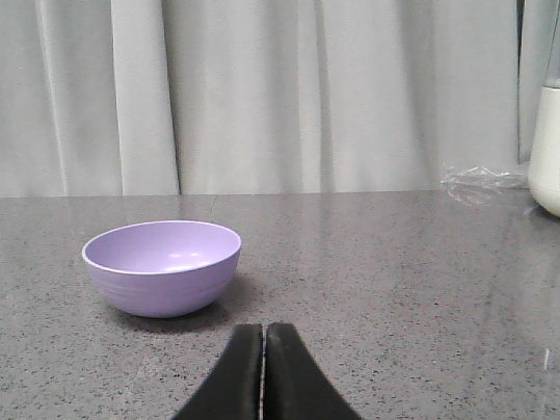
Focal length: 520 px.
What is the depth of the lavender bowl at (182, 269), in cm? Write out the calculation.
True size ≈ 11.4 cm
Endpoints: (88, 269), (235, 269)
Size in the image = 235 − 88 = 147 px
Distance from the camera = focal length × true size / size in the image = 520 × 11.4 / 147 = 40.3 cm
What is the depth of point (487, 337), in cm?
39.8
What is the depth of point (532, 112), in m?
0.812
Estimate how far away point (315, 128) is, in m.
0.837
